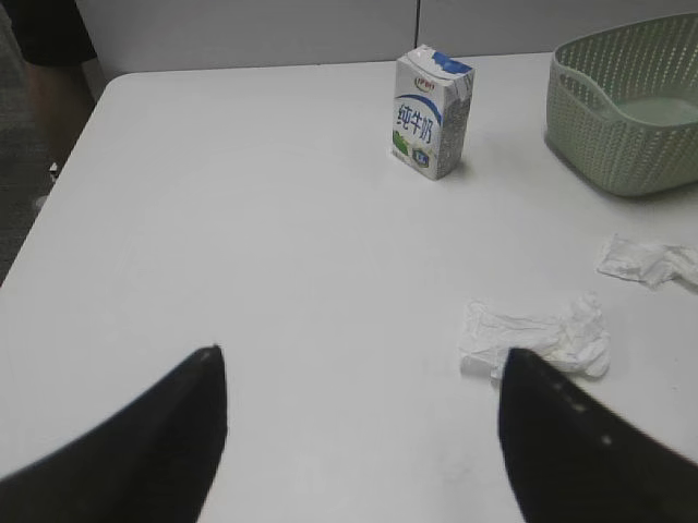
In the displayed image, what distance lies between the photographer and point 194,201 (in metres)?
0.52

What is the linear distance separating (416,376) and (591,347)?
5.04 inches

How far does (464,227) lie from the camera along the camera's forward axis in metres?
0.48

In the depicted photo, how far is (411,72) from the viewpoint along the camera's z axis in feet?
1.56

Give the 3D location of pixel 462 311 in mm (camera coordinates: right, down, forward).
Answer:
(87, 52, 421)

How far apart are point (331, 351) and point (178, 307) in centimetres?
13.2

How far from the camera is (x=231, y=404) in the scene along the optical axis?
0.38 metres

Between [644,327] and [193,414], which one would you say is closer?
[193,414]

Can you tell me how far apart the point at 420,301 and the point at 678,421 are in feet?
0.62

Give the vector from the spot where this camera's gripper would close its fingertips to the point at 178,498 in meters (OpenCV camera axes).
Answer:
(-0.032, 0.011, -0.027)

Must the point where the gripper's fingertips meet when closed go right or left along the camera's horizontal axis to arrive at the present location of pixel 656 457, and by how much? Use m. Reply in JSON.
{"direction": "right", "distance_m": 0.041}

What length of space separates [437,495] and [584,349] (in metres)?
0.15

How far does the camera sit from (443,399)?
37.2 centimetres

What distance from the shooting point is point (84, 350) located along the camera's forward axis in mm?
409

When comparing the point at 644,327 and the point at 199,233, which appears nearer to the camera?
the point at 644,327

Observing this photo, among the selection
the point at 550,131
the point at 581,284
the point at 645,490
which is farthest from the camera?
the point at 550,131

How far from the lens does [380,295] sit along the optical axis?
434 mm

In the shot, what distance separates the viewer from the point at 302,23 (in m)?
0.64

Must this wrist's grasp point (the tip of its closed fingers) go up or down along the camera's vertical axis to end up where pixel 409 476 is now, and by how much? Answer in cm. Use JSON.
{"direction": "down", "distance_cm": 11.3}

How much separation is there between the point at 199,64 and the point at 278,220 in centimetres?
30.1

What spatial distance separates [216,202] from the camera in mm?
516

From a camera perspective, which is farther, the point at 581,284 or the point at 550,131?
the point at 550,131

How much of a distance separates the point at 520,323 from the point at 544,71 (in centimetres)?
38.9

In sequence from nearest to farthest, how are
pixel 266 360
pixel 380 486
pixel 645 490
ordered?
pixel 645 490
pixel 380 486
pixel 266 360

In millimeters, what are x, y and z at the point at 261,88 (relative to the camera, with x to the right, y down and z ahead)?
(-110, -190, 650)

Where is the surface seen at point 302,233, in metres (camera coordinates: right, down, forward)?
(-0.045, -0.011, 0.484)

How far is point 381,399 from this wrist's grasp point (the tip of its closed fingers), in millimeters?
265
